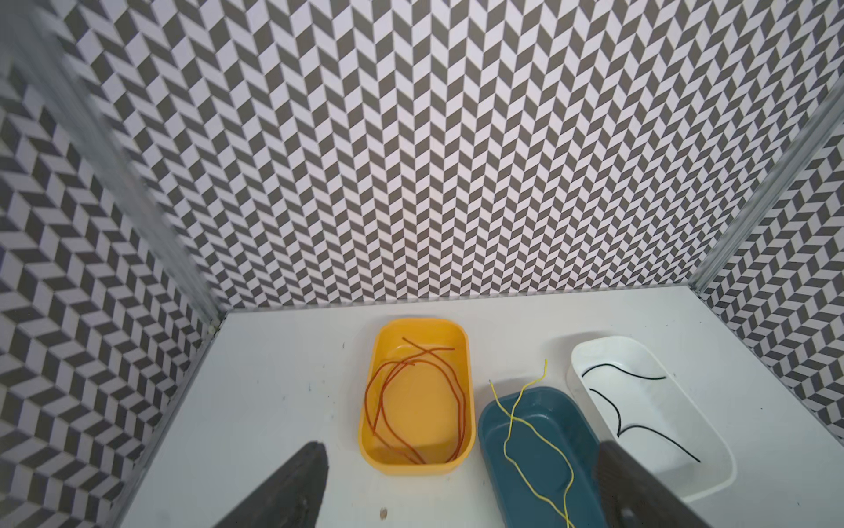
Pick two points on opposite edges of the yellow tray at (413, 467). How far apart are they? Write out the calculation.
Physical size ≈ 25.5 cm
Opposite edges: (416, 317), (416, 475)
Apparent size = 475 - 317 = 158 px
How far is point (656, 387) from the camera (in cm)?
54.6
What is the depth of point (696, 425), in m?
0.477
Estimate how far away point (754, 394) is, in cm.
58.8
